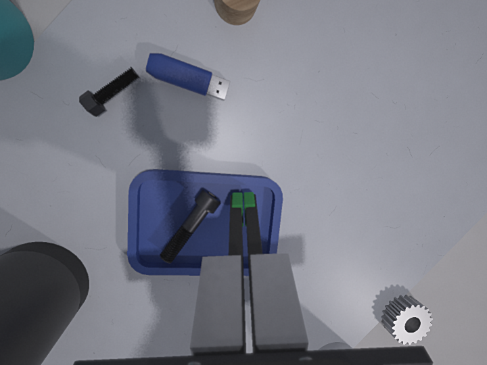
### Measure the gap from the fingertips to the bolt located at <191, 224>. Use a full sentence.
The gap from the gripper tips to the bolt located at <191, 224> is around 3.7 centimetres.

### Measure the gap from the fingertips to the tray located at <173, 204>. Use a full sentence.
The gap from the gripper tips to the tray located at <173, 204> is around 4.7 centimetres.

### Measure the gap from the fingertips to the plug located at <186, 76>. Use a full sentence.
The gap from the gripper tips to the plug located at <186, 76> is around 8.6 centimetres.

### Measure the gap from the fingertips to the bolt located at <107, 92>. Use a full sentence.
The gap from the gripper tips to the bolt located at <107, 92> is around 10.6 centimetres.

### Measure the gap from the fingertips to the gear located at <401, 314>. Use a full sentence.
The gap from the gripper tips to the gear located at <401, 314> is around 15.6 centimetres.

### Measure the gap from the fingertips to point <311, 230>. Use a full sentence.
The gap from the gripper tips to point <311, 230> is around 6.0 centimetres.

